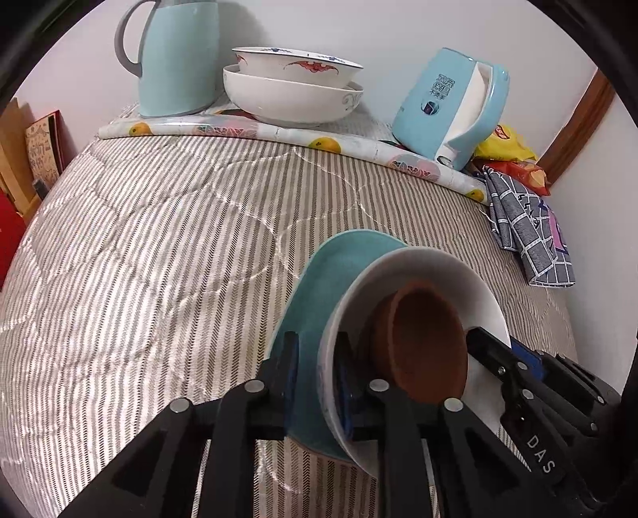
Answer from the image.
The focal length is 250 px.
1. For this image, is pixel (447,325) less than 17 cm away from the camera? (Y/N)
Y
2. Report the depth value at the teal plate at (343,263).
14.3 cm
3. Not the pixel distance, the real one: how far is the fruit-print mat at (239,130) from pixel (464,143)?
28.8 cm
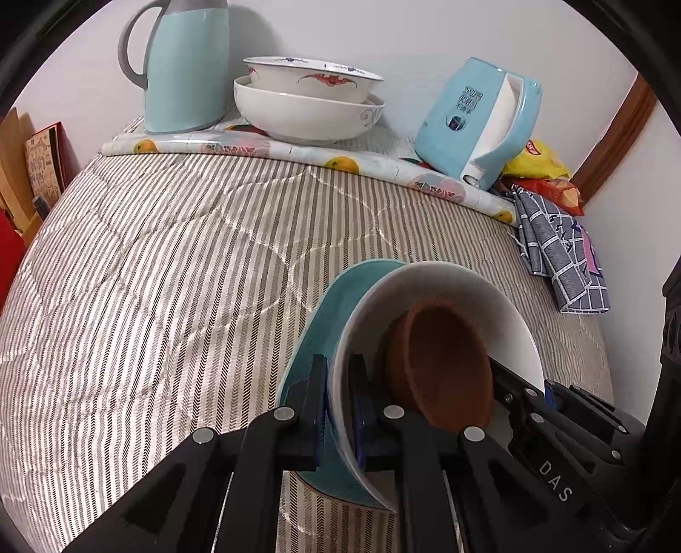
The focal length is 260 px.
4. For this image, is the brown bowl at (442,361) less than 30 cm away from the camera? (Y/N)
Y
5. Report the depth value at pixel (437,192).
29.0 cm
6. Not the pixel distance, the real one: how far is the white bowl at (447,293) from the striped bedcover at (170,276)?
18.9 cm
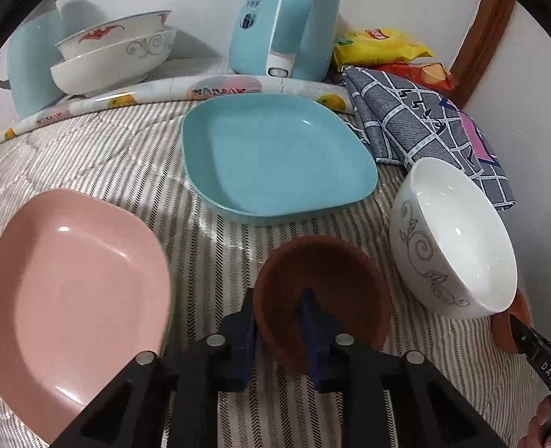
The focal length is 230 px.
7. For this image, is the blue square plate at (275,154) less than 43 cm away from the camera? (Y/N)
Y
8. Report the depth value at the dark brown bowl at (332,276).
12.7 cm
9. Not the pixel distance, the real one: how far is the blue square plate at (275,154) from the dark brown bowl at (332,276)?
11.1 cm
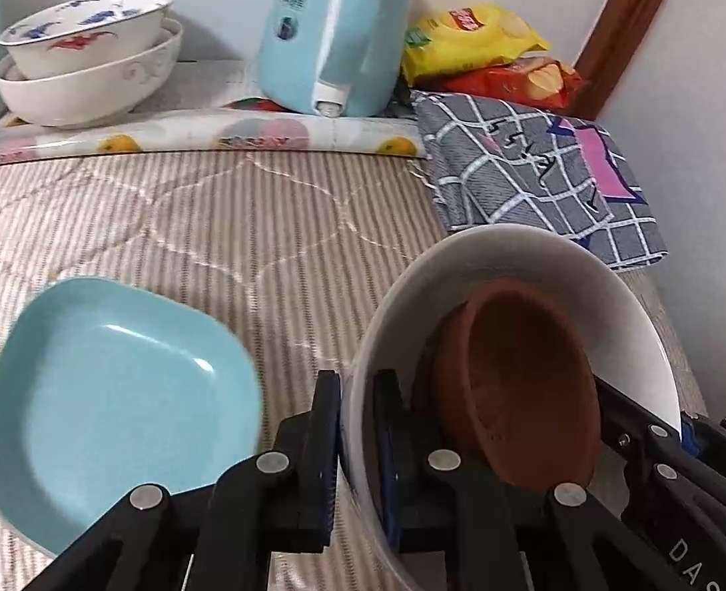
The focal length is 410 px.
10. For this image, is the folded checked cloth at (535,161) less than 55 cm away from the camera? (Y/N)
Y
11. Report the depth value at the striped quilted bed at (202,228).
27.3 cm
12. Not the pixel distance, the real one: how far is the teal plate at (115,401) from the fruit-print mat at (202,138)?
21.8 cm
